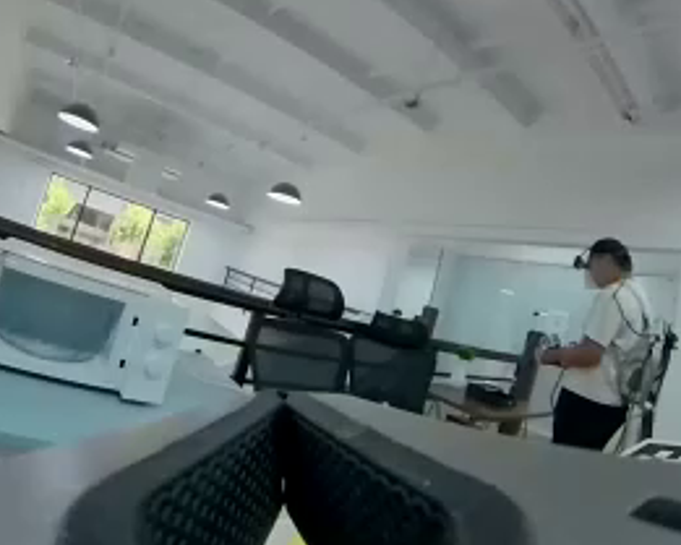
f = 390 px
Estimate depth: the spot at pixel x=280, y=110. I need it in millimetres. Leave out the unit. 5133
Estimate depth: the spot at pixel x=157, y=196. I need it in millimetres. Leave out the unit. 5509
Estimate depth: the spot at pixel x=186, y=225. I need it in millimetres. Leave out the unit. 5602
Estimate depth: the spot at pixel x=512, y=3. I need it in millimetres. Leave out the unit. 2638
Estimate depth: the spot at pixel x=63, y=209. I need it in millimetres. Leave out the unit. 4927
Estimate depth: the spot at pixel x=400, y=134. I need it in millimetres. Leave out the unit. 5493
